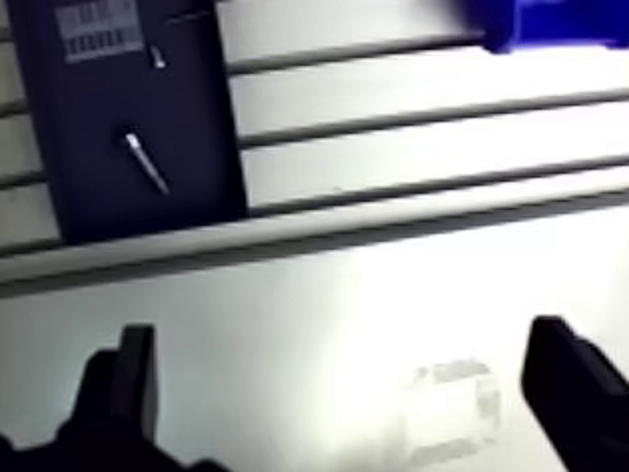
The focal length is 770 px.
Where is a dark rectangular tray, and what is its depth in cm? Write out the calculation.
Position in the image: (60, 149)
Opposite edges: (25, 90), (223, 53)
Span in pixels = sqrt((223 - 25)^2 + (90 - 53)^2) = 201 px
True span: about 12.7 cm
Distance from the camera = focal length * true span / span in pixels = 770 * 12.7 / 201 = 48.7 cm
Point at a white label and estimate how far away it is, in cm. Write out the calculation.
Position in the image: (98, 27)
Opposite edges: (61, 37), (139, 21)
Span in pixels = sqrt((139 - 61)^2 + (37 - 21)^2) = 80 px
True span: about 5.1 cm
Distance from the camera = focal length * true span / span in pixels = 770 * 5.1 / 80 = 49.1 cm
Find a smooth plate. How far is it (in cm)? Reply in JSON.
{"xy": [366, 299], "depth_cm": 53.8}
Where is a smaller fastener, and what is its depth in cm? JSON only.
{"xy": [158, 55], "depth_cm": 47.2}
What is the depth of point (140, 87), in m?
0.483
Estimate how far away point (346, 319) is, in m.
0.544
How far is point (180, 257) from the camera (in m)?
0.537
